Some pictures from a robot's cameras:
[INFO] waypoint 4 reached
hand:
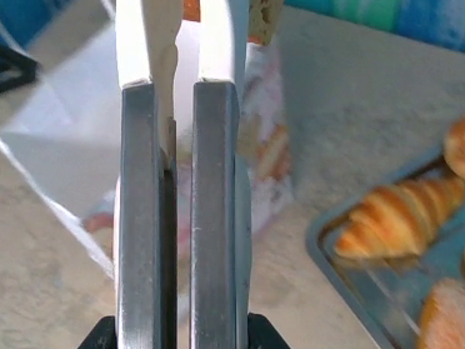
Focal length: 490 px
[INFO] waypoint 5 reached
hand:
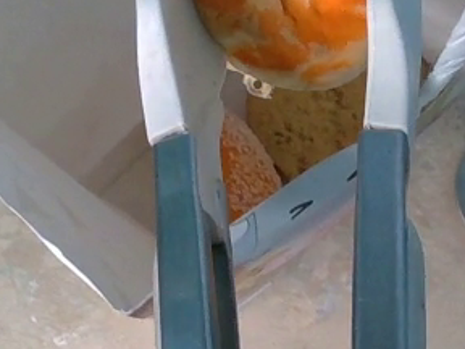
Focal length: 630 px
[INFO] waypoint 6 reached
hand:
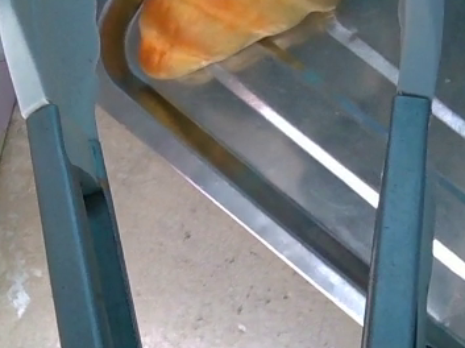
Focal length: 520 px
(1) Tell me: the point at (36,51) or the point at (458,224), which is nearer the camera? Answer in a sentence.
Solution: Comparing the point at (36,51) with the point at (458,224), the nearer to the camera is the point at (36,51).
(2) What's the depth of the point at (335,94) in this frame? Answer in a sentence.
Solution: The range from the camera to the point at (335,94) is 8.6 inches.
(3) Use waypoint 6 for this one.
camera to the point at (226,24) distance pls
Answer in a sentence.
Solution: The estimated depth of the point at (226,24) from the camera is 7.5 inches.
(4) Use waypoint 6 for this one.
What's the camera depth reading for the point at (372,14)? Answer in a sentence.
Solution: The z-distance from the camera to the point at (372,14) is 8.3 inches.
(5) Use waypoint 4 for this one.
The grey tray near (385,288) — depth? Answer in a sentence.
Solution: Seen from the camera, the grey tray near (385,288) lies at a depth of 20.6 inches.
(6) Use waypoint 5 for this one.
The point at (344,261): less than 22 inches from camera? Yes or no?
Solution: yes
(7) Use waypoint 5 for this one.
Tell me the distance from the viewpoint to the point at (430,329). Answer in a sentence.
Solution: The point at (430,329) lies at roughly 14.8 inches from the camera.
